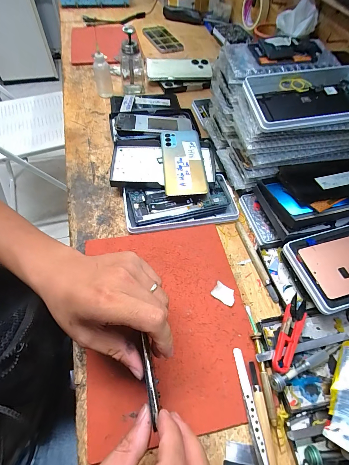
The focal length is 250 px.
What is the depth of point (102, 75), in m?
0.56
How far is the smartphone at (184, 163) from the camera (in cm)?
44.7
